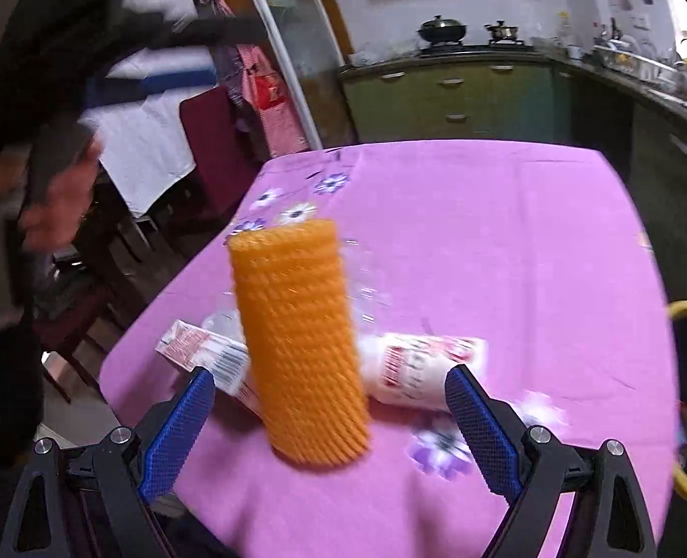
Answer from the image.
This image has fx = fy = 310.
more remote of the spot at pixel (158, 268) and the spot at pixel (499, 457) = spot at pixel (158, 268)
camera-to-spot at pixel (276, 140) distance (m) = 1.26
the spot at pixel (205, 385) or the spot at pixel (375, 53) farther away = spot at pixel (375, 53)
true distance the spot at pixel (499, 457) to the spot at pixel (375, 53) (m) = 2.13
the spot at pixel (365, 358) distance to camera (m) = 0.18
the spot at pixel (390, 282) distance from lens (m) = 0.28
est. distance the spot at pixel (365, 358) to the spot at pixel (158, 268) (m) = 2.26
